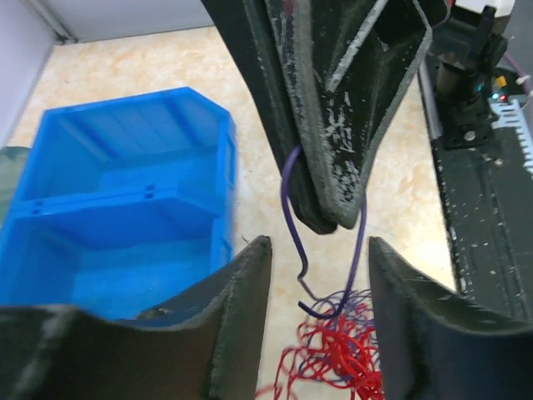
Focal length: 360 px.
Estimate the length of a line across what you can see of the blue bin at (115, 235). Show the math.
Real size ≈ 24.8 cm
Opposite edges: (14, 197), (232, 206)
Size in pixels = √((232 − 14)² + (206 − 197)²) = 218 px
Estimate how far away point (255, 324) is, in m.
0.111
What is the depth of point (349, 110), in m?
0.104
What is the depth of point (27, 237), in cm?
41.4
